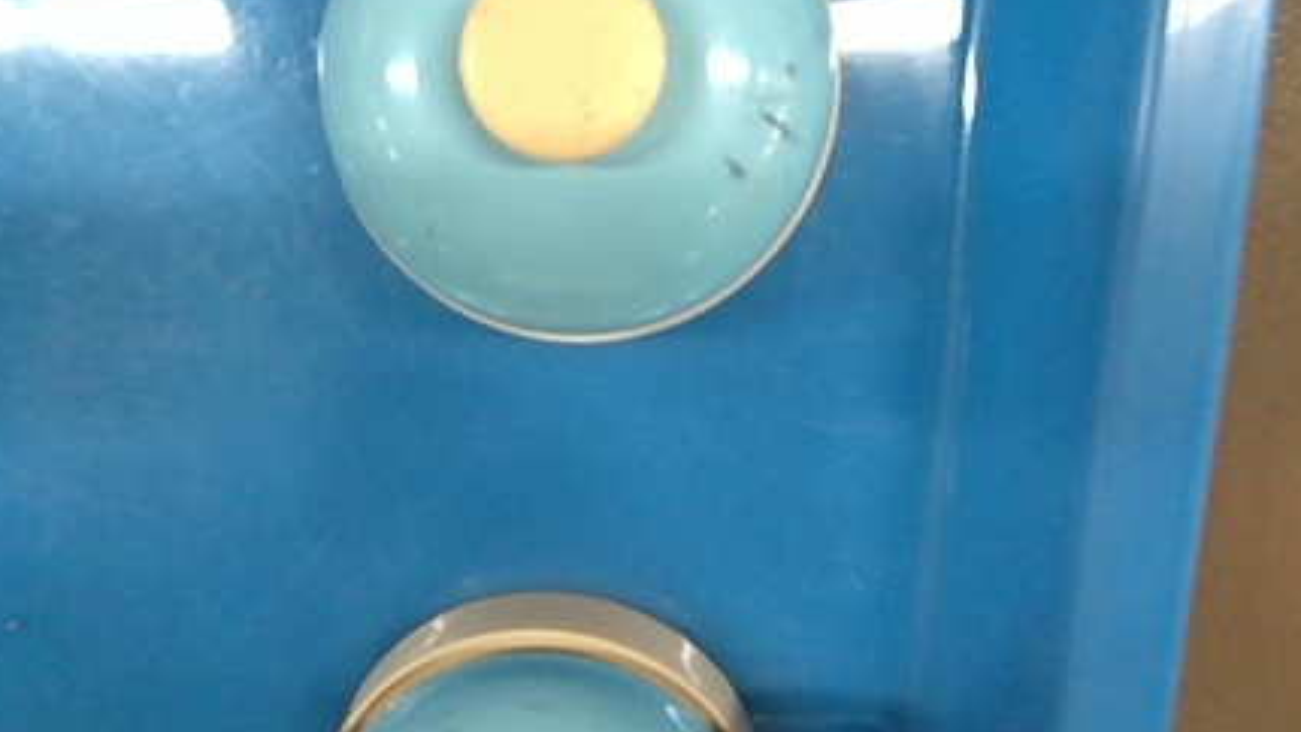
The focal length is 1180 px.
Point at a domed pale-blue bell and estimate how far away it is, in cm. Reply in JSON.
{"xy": [582, 74], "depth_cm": 11.2}
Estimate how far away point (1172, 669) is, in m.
0.134
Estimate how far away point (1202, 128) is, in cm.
12.4
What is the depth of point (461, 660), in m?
0.152
